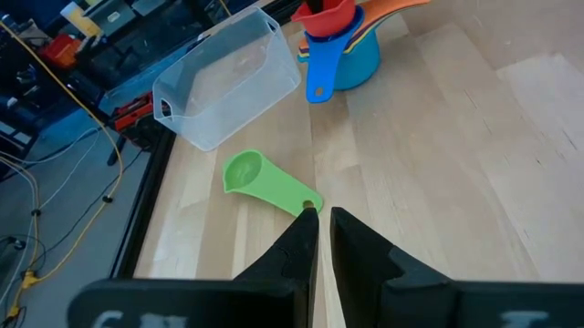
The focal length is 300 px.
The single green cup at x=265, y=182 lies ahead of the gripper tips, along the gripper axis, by 18 cm.
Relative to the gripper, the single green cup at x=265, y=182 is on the left.
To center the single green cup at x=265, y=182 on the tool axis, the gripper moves 4 cm to the left and 6 cm down.
